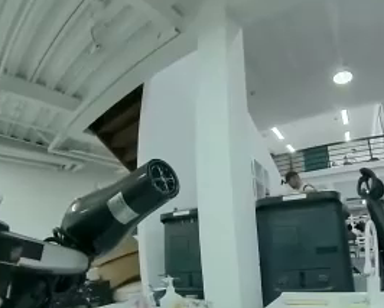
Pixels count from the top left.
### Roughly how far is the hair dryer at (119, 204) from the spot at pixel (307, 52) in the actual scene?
That's roughly 5.29 meters.

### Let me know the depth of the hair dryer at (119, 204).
About 0.24 meters from the camera.

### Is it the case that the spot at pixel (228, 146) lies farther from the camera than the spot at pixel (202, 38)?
Nope.

